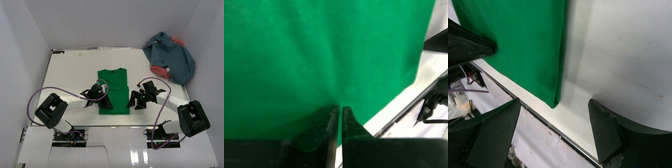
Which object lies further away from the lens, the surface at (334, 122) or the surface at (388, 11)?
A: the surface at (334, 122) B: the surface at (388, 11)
B
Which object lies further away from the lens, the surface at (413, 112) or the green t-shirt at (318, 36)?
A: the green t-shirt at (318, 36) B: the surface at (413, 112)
B
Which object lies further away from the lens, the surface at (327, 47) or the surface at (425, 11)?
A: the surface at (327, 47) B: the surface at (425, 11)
B
